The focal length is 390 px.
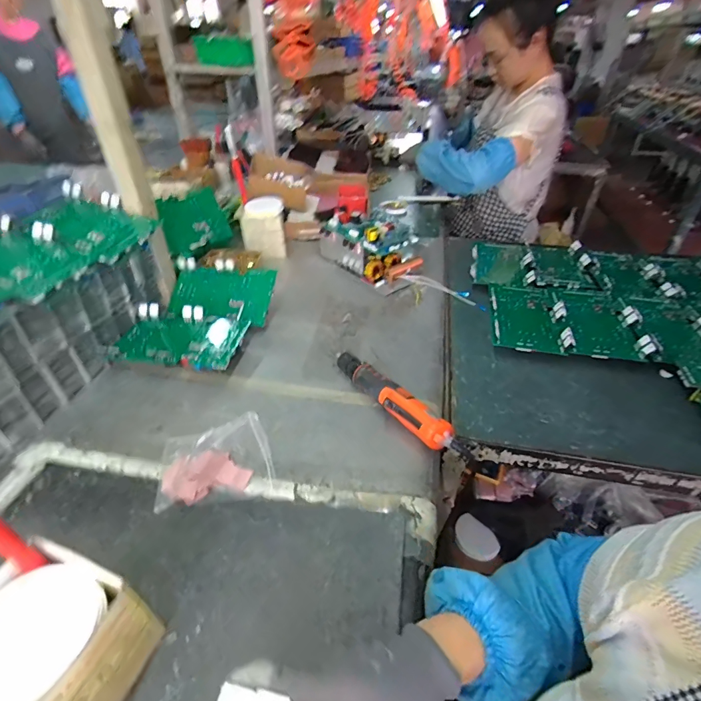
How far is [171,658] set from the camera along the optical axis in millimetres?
363

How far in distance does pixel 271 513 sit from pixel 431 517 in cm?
19.5

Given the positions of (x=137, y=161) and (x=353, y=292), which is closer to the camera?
(x=137, y=161)

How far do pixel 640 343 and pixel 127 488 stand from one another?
902 mm

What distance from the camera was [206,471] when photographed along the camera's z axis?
0.51m

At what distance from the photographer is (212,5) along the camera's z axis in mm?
1408

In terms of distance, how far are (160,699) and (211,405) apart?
35.9cm

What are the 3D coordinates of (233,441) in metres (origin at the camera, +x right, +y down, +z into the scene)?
(-0.166, 0.130, 0.549)

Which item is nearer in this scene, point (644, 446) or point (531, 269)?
point (644, 446)

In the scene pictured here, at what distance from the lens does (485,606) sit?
0.34 metres

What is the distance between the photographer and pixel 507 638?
31.9cm

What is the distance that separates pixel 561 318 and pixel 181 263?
2.731 ft

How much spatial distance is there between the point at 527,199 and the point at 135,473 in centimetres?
183.9

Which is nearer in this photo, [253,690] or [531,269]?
[253,690]

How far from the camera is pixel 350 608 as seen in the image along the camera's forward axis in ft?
1.27

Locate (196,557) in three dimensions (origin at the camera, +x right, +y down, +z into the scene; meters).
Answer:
(-0.173, 0.232, 0.432)

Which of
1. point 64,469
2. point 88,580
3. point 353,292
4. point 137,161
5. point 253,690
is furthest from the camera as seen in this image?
point 353,292

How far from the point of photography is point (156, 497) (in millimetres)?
492

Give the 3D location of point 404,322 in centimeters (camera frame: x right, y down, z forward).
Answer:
(11.5, -6.0, 82.1)

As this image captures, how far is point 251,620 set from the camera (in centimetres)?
38.3

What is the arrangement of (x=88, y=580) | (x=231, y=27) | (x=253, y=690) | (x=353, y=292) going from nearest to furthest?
(x=253, y=690), (x=88, y=580), (x=353, y=292), (x=231, y=27)

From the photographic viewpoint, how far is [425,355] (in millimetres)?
735

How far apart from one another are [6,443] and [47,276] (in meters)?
0.24
